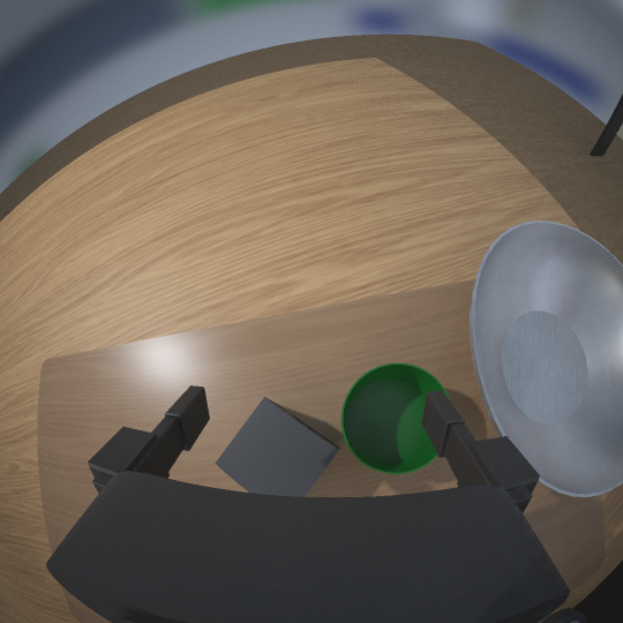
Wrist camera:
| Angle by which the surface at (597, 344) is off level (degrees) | 38 degrees |
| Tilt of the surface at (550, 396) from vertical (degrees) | 90 degrees |
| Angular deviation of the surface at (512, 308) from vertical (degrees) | 53 degrees |
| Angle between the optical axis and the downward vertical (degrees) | 25 degrees |
